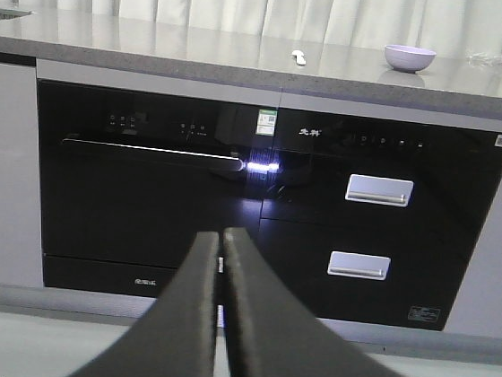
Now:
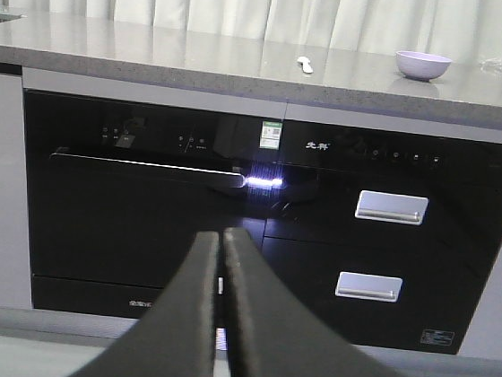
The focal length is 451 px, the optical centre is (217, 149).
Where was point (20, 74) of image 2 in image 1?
[34, 65]
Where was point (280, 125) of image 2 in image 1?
[275, 112]
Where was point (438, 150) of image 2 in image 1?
[422, 136]
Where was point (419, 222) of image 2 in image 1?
[405, 204]
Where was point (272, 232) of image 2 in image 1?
[268, 214]
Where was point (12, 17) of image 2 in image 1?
[23, 13]
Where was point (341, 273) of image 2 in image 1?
[333, 252]
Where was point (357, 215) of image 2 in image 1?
[347, 198]
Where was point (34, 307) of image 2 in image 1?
[46, 285]
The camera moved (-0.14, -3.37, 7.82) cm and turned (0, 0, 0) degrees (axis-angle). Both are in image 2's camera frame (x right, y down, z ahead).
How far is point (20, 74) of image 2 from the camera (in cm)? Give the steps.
Match in image 1: (34, 65)
Lens distortion: small
With the camera's turn undone = (34, 65) rotated by (0, 0, 0) degrees = (34, 65)
Shift in x = 34 − 20 = 14 px
Pixels from centre = 34 − 217 = -183 px
Depth = (focal length × move right − pixels from centre × move ahead) / shift = (451 × (-0.14) − (-183) × 7.82) / 14 = (-63.14 − (-1431.06)) / 14 = 1367.92 / 14 = 97.7 cm
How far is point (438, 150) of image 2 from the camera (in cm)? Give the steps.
Match in image 1: (422, 136)
Lens distortion: small
With the camera's turn undone = (422, 136) rotated by (0, 0, 0) degrees = (422, 136)
Shift in x = 422 − 438 = -16 px
Pixels from centre = 422 − 217 = 205 px
Depth = (focal length × move right − pixels from centre × move ahead) / shift = (451 × (-0.14) − 205 × 7.82) / (-16) = (-63.14 − 1603.1) / (-16) = -1666.24 / (-16) = 104.1 cm
